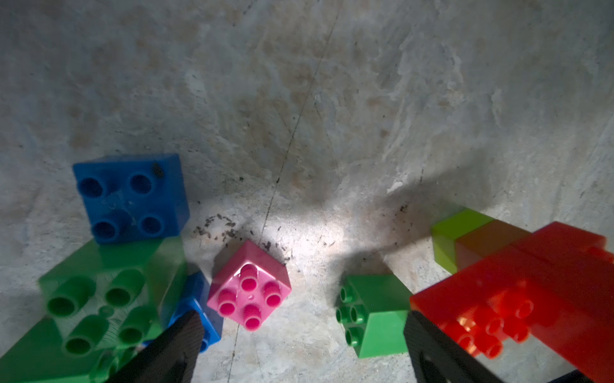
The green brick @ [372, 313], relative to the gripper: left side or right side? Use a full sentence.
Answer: With the gripper as reference, the green brick @ [372, 313] sits to the right.
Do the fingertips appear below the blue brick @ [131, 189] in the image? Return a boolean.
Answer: True.
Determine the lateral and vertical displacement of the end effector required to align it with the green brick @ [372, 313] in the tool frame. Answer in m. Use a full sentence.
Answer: In the gripper's own frame, pointing the fingers straight at the green brick @ [372, 313] calls for a shift of 0.039 m to the right and 0.024 m down.
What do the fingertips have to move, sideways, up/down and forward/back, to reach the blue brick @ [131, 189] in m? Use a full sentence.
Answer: Using the gripper's own axes, the move from the fingertips to the blue brick @ [131, 189] is 0.067 m to the left, 0.052 m up and 0.014 m forward.
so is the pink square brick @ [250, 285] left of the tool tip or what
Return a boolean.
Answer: True
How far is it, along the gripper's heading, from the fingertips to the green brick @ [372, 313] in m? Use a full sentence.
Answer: In the gripper's forward direction, the gap from the tips to the green brick @ [372, 313] measures 0.019 m.
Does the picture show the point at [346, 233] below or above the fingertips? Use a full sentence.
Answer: The point at [346, 233] appears above the fingertips in the picture.
